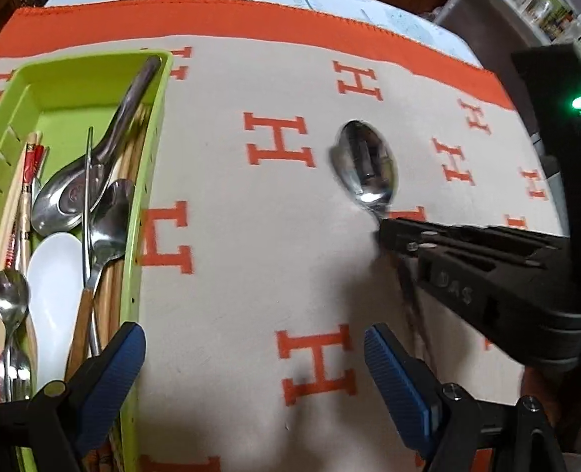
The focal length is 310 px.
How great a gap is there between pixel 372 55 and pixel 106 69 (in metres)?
0.264

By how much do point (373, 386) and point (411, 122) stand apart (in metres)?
0.228

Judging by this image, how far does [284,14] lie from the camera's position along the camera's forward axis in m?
0.273

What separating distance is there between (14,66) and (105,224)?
0.750 feet

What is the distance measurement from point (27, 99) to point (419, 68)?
0.396 metres

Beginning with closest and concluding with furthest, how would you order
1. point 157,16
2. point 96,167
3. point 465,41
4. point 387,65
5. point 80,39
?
point 96,167
point 80,39
point 157,16
point 387,65
point 465,41

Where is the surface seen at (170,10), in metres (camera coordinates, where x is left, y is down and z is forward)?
(0.113, -0.234, 0.235)

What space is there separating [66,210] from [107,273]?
4.7cm

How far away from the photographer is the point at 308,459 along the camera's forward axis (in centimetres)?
14.9

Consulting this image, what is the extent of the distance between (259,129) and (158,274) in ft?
0.402

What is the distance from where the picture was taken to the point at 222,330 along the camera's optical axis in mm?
162

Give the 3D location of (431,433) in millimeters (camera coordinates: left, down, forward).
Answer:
(-39, 51, 62)

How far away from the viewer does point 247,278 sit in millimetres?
175

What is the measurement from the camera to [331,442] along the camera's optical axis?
0.511 ft

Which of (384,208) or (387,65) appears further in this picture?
(387,65)

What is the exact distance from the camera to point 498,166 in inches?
11.63

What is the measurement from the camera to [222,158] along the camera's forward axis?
19.5cm

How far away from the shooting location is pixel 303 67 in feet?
0.811

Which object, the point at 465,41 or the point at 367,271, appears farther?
the point at 465,41

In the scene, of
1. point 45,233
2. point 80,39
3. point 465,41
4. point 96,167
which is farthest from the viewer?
point 465,41

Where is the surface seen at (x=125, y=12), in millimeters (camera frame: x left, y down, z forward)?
(159, -235, 220)

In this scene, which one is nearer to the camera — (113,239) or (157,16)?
(113,239)

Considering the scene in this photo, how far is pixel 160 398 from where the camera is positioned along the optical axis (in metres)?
0.139
